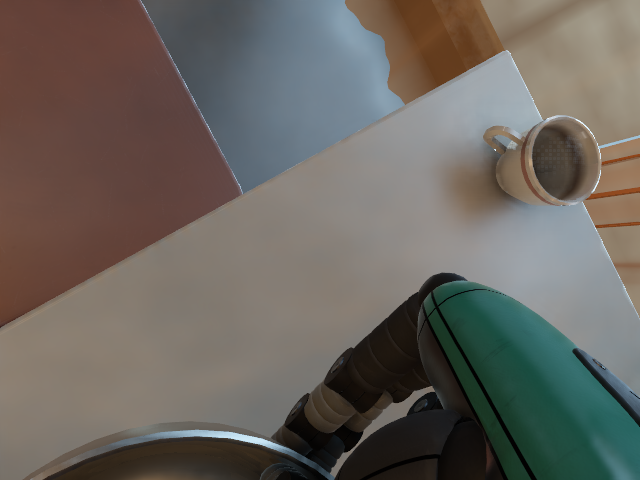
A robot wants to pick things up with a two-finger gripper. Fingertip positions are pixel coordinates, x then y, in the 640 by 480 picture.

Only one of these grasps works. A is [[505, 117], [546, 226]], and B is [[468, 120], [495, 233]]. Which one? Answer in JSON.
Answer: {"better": "A", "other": "slips"}

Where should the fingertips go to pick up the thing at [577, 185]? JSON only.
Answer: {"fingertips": [[514, 113], [542, 225]]}

